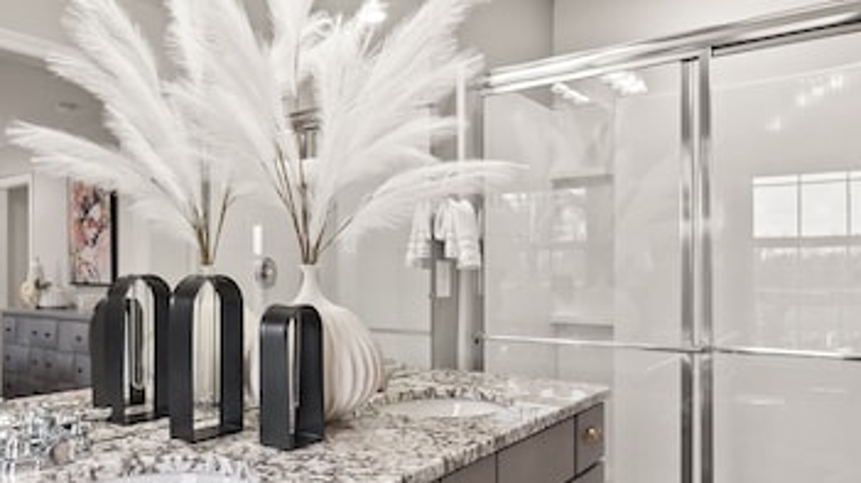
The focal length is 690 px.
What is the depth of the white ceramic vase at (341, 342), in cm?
135.3
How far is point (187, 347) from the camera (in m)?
1.229
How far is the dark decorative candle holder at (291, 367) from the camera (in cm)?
120.6
